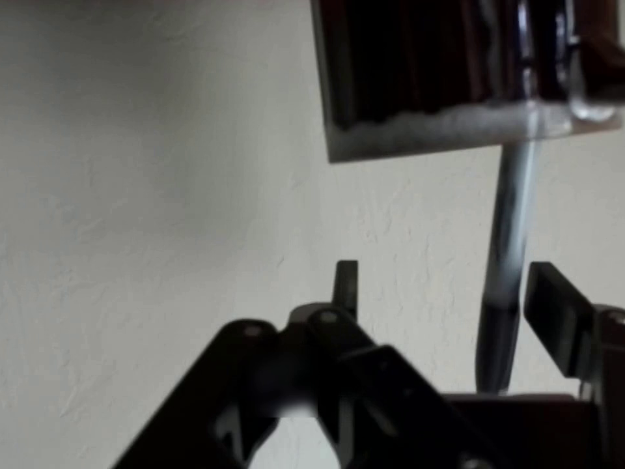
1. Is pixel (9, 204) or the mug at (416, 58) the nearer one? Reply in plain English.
Looking at pixel (9, 204) and the mug at (416, 58), what sits nearer the lens is the mug at (416, 58).
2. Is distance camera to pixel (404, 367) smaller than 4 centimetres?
No.
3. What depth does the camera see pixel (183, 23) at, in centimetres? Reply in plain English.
In this image, the depth of pixel (183, 23) is roughly 26.2 centimetres.
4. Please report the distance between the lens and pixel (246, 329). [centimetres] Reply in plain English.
Pixel (246, 329) appears at a camera distance of 11.6 centimetres.
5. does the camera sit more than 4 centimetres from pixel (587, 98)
Yes.
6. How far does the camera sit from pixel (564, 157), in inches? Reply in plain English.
The distance between the lens and pixel (564, 157) is 12.3 inches.
